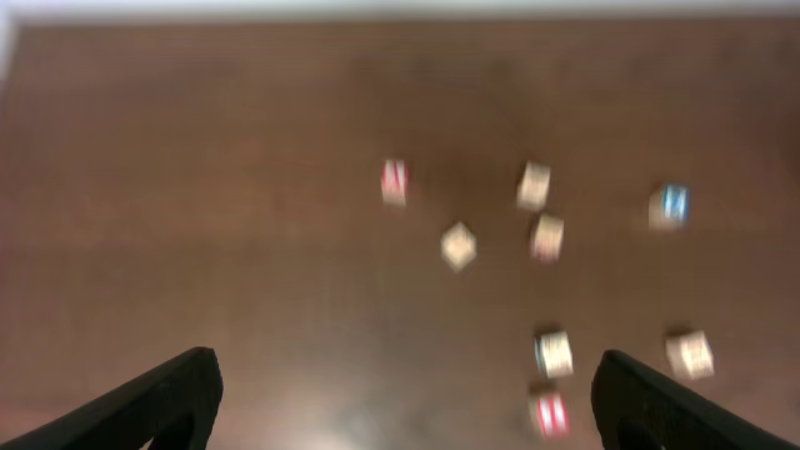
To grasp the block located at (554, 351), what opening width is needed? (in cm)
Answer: 3.7 centimetres
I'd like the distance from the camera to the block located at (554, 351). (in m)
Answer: 0.451 metres
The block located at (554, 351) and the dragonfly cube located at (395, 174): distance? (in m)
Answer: 0.277 metres
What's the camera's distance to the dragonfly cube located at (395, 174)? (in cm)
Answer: 50.8 centimetres
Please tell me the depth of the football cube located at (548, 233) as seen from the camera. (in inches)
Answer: 19.8 inches
